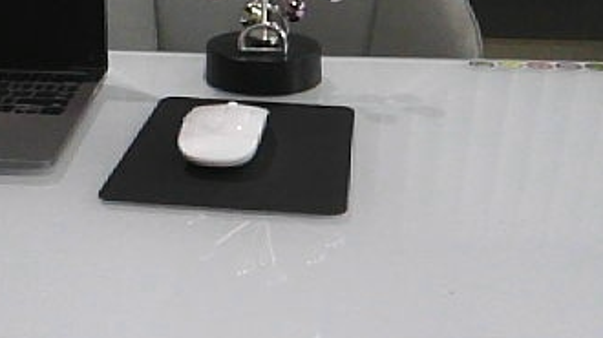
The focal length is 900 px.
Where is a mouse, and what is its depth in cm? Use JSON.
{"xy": [222, 132], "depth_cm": 63.9}
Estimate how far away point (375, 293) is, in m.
0.49
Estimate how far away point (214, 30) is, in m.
1.04
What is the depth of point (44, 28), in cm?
79.4
